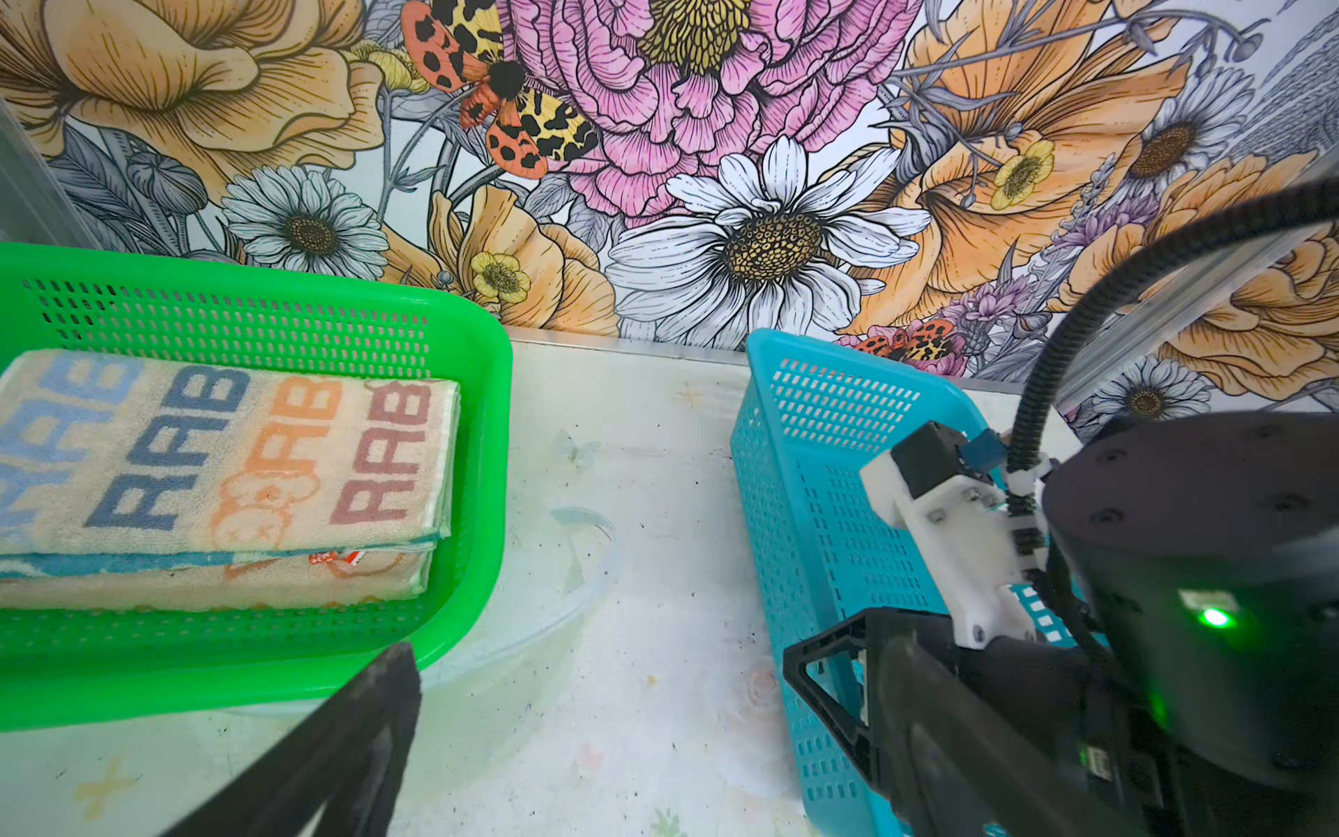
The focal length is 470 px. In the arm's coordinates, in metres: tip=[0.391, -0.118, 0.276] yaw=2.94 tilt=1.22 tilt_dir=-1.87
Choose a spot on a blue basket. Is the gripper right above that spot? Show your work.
Blue basket: pixel (834, 405)
Where the gripper would land: (539, 805)
Offset right in the image ≈ 0.238 m
Offset up in the image ≈ 0.284 m
Image right, in the arm's axes = (cos(yaw), sin(yaw)) = (cos(2.94), sin(2.94)) = (-0.980, 0.200)
Image up, in the arm's axes = (-sin(yaw), cos(yaw)) = (-0.200, -0.980)
Move = offset right * image right + offset up * image up = 0.238 * (-0.980, 0.200) + 0.284 * (-0.200, -0.980) = (-0.290, -0.231) m
New position = tip + move = (0.391, -0.118) + (-0.290, -0.231) = (0.101, -0.349) m
Length of the move = sqrt((-0.290)^2 + (-0.231)^2) = 0.371 m
Lined up (within 0.02 m)? 0.371 >= 0.02, so no
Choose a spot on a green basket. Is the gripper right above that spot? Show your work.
Green basket: pixel (100, 681)
Where the gripper would land: (539, 805)
Offset right in the image ≈ -0.190 m
Offset up in the image ≈ 0.027 m
Image right, in the arm's axes = (cos(yaw), sin(yaw)) = (cos(2.94), sin(2.94)) = (-0.980, 0.200)
Image up, in the arm's axes = (-sin(yaw), cos(yaw)) = (-0.200, -0.980)
Move = offset right * image right + offset up * image up = -0.190 * (-0.980, 0.200) + 0.027 * (-0.200, -0.980) = (0.181, -0.064) m
New position = tip + move = (0.391, -0.118) + (0.181, -0.064) = (0.572, -0.182) m
Length of the move = sqrt(0.181^2 + (-0.064)^2) = 0.192 m
Lined up (within 0.02 m)? 0.192 >= 0.02, so no
